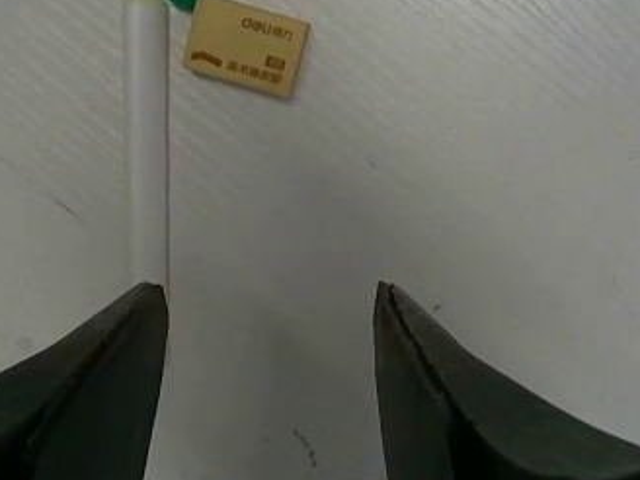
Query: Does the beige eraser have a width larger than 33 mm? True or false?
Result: false
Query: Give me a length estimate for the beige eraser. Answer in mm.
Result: About 32 mm.
